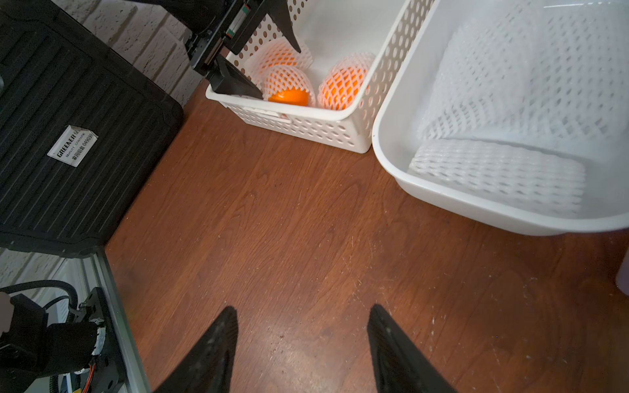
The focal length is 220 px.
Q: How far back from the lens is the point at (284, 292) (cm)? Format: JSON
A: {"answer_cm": 24.7}
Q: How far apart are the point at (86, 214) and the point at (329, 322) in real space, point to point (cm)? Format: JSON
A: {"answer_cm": 49.9}
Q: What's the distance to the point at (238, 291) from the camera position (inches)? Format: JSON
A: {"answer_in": 10.9}
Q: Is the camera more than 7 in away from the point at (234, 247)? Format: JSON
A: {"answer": true}
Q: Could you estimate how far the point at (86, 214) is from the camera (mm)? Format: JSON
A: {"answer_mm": 426}
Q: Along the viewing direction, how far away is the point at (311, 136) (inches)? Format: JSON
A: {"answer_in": 11.0}
